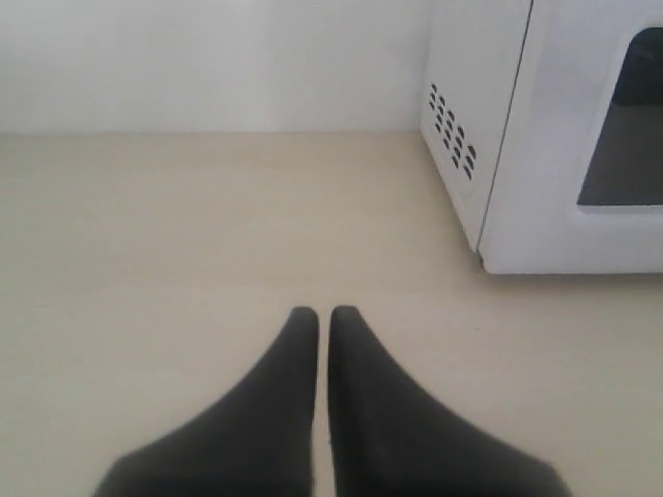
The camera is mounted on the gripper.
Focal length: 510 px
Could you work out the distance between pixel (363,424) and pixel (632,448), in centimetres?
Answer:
29.1 cm.
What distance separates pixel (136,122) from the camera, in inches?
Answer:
25.3 in.
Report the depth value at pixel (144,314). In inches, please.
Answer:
15.2 in.
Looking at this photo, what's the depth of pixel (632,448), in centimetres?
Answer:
28.7 cm.
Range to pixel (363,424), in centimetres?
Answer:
6.8 cm.
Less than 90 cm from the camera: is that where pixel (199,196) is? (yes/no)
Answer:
Yes.
